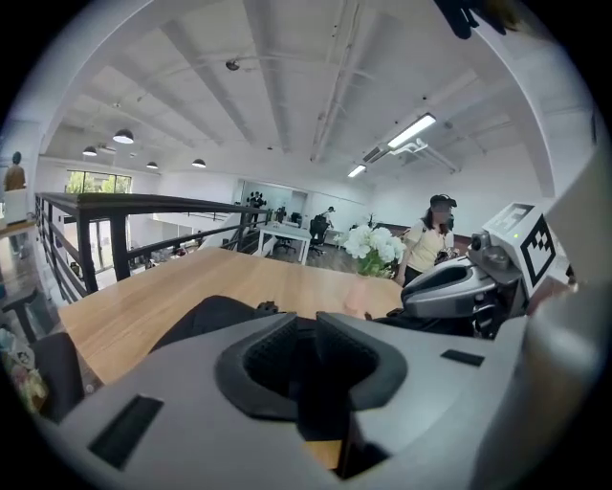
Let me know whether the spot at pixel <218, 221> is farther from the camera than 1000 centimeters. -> No.
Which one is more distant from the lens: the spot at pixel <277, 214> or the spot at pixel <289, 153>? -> The spot at pixel <289, 153>.
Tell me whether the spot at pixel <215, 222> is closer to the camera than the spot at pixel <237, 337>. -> No.
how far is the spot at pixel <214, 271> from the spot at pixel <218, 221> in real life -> 577 centimeters.
